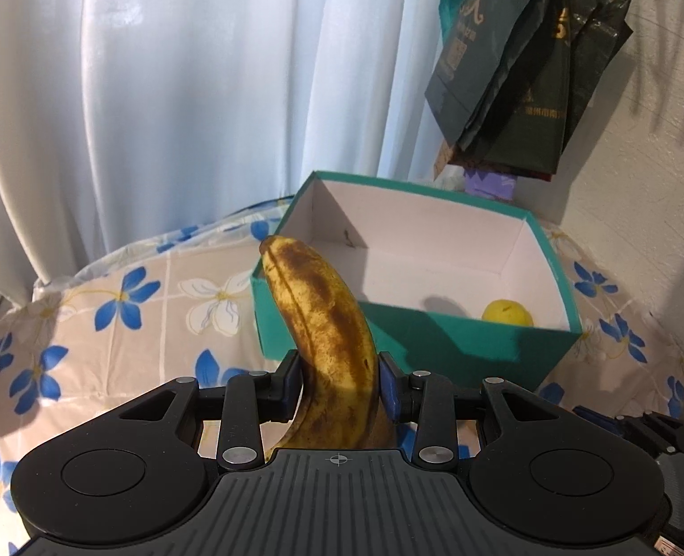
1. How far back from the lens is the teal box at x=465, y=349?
0.258 metres
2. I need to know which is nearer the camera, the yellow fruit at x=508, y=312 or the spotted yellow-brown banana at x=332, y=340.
the spotted yellow-brown banana
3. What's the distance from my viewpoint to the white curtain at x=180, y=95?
0.367 metres
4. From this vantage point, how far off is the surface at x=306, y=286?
0.138 metres
